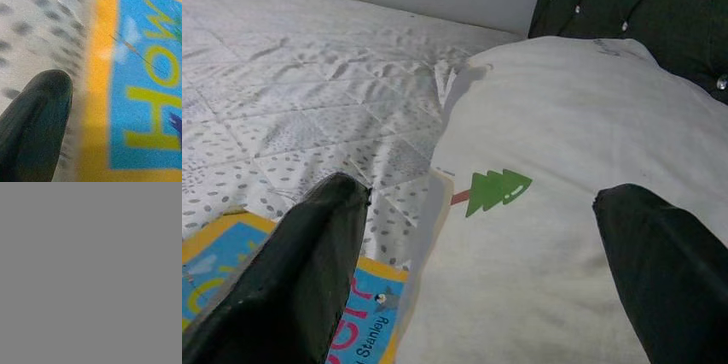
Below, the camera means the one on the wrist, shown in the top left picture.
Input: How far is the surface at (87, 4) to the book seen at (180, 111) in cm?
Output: 8.4
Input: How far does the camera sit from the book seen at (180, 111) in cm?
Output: 15.1
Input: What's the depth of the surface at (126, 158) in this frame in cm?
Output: 13.1
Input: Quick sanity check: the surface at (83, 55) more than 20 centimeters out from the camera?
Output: nope
